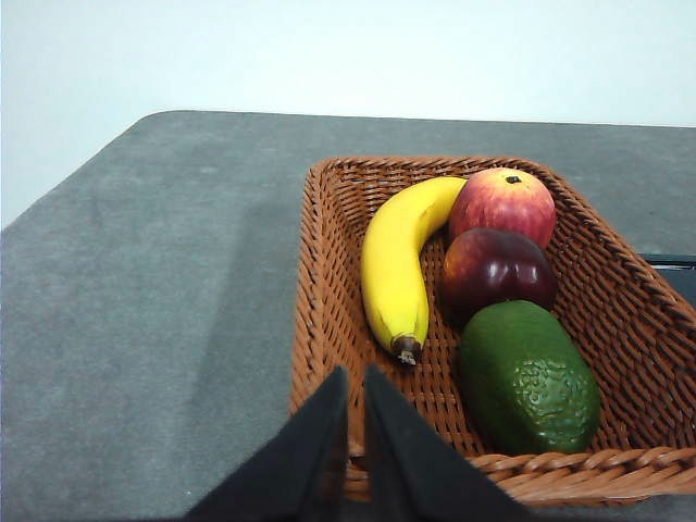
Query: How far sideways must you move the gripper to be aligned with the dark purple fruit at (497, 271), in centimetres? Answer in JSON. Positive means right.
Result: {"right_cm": 7.6}
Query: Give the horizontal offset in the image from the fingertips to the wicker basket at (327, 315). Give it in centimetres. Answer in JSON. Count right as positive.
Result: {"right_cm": -1.5}
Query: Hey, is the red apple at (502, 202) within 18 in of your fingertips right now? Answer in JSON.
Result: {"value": true}
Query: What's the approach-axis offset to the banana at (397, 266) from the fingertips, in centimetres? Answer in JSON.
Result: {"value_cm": 16.4}
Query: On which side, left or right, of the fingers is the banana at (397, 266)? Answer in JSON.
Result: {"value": "right"}
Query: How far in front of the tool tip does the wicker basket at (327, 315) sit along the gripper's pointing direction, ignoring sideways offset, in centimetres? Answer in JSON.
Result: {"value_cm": 11.6}
